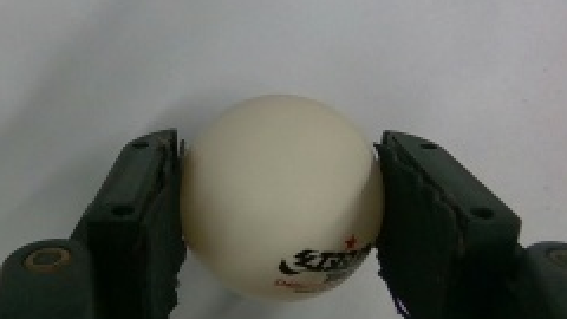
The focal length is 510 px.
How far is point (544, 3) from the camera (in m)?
0.14
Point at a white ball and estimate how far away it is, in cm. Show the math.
Pixel: (279, 194)
Edges: (282, 95), (282, 298)
Span in pixels = 298 - 95 = 203 px
True span ≈ 3.3 cm
Distance = focal length · true span / span in pixels = 510 · 3.3 / 203 = 8.3 cm
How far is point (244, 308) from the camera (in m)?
0.13
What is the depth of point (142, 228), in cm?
6.5
